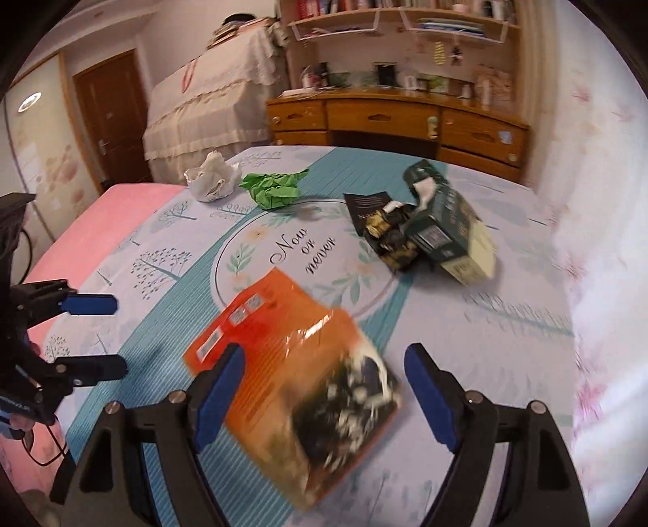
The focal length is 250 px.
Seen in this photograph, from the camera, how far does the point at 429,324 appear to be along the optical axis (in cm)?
18.1

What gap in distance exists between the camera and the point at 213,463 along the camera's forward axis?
0.123 m

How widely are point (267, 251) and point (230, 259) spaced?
4.3 centimetres

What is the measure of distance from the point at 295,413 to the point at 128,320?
23.0 cm

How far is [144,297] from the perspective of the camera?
0.779 feet

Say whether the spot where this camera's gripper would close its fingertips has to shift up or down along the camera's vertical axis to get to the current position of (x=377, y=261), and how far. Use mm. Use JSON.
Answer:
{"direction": "up", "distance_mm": 53}

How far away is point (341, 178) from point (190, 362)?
32.2cm

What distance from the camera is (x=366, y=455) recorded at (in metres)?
0.124

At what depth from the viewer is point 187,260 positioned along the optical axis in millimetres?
272

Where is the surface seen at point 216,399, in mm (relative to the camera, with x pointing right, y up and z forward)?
(-40, -44, 77)

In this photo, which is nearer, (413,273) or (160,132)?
(413,273)

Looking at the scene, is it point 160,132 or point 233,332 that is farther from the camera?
point 160,132

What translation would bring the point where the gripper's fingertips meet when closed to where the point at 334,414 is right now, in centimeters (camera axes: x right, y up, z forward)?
(0.4, -4.1, -0.3)

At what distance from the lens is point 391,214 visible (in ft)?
0.640

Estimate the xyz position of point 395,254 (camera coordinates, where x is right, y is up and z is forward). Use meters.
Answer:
(0.056, 0.019, 0.190)

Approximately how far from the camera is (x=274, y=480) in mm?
112

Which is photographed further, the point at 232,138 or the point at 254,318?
the point at 232,138

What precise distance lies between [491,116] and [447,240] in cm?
83.9

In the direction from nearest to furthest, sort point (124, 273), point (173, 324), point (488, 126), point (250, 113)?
1. point (173, 324)
2. point (124, 273)
3. point (488, 126)
4. point (250, 113)

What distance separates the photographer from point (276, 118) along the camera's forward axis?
1.024 m

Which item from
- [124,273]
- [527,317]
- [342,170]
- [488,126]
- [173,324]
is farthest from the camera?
[488,126]

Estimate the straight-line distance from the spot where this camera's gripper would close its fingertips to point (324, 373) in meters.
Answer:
0.020

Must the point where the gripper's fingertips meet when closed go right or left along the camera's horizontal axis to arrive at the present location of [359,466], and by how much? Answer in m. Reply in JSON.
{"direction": "right", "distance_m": 0.020}

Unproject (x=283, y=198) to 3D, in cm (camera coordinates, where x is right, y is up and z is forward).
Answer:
(-5.2, 10.1, 29.3)

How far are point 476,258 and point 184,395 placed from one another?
0.206 metres

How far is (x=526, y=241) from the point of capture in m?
0.228

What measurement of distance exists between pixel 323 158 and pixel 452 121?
0.626m
